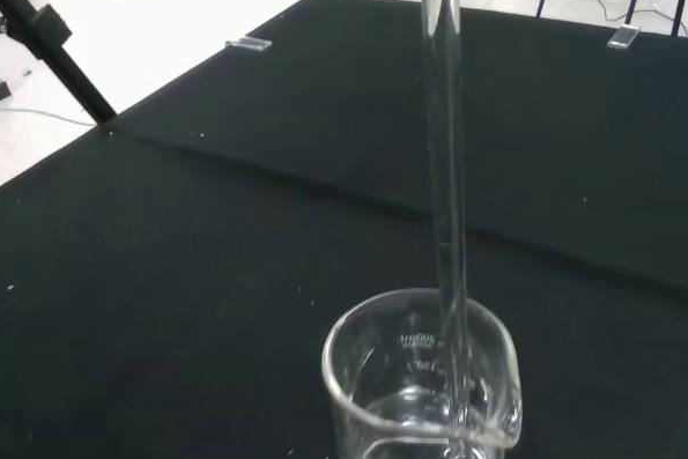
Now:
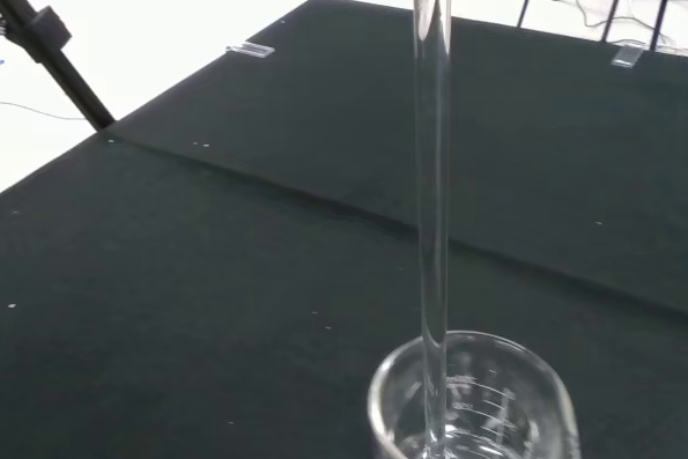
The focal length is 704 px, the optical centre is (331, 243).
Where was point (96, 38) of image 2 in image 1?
[118, 47]
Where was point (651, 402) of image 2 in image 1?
[627, 370]
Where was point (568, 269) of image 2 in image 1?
[551, 245]
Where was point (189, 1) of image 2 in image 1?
[208, 8]
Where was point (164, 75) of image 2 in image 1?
hidden
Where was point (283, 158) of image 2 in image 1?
[276, 146]
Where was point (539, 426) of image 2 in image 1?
[491, 382]
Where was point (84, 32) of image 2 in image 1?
[107, 42]
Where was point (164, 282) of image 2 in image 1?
[155, 265]
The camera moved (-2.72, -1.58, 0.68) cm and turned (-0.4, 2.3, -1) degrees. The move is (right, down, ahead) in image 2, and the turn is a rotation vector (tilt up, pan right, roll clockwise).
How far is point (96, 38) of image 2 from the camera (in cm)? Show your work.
In image 1: (118, 47)
Lens distortion: small
Without the rotation = (118, 47) rotated by (0.4, -2.3, 1) degrees = (90, 35)
Disparity in x = 90 - 96 = -6 px, too small to triangulate
Estimated depth ~ 258.2 cm
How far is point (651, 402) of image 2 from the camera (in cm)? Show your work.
In image 1: (627, 370)
Lens distortion: small
Without the rotation = (627, 370) rotated by (0.4, -2.3, 1) degrees = (592, 368)
Disparity in x = 592 - 651 = -59 px
Pixels from centre = 592 - 331 = 261 px
Depth = (focal length * move right - pixels from centre * move ahead) / disparity = (704 * (-2.72) - 261 * 0.68) / (-59) = (-1914.88 - 177.48) / (-59) = -2092.36 / (-59) = 35.5 cm
